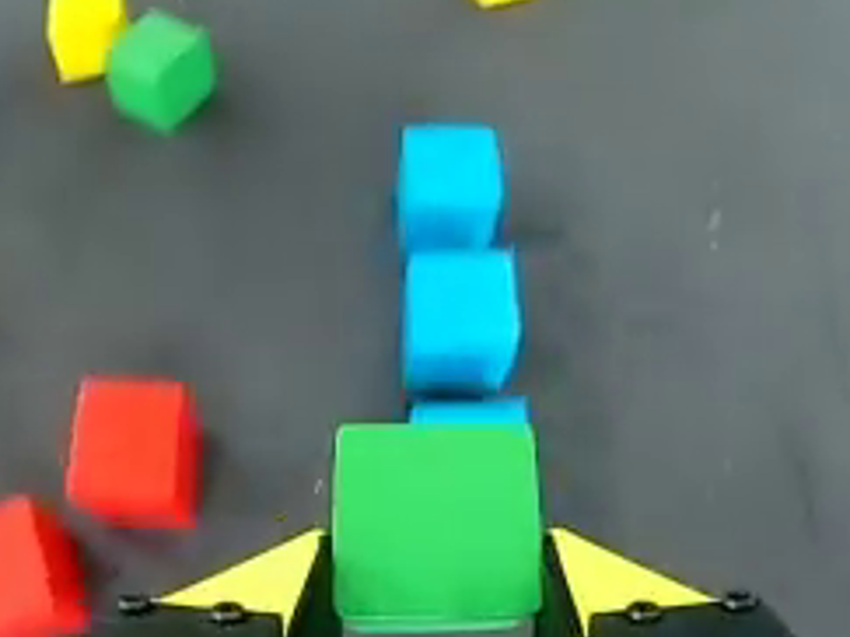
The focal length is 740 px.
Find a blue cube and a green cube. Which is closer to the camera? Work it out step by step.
Blue cube: pixel (459, 295), depth: about 21.2 cm
Green cube: pixel (435, 505), depth: about 10.3 cm
Comparison: 10.3 < 21.2
Closer: green cube
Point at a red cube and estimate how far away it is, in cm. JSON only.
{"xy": [134, 453], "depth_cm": 17.2}
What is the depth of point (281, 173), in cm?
26.4
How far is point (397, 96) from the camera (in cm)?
29.2
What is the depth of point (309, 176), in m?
0.27
